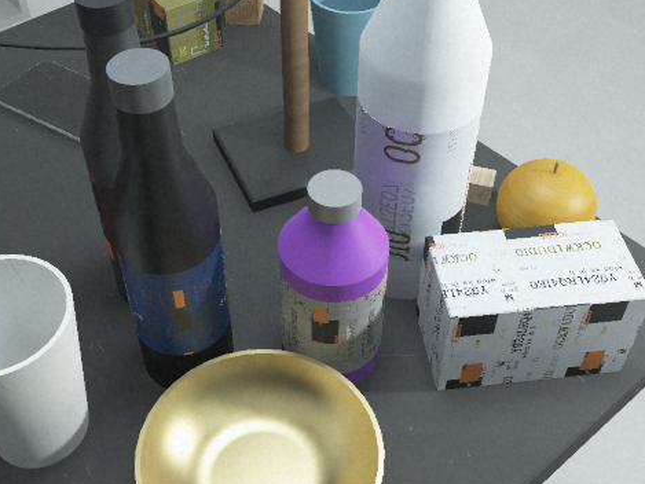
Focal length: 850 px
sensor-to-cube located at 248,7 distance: 32.3 inches
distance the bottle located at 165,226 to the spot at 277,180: 9.0 inches
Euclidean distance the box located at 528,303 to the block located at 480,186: 6.7 inches
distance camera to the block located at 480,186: 25.7 inches
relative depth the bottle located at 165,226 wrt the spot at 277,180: -8.7 inches
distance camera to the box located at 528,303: 19.7 inches
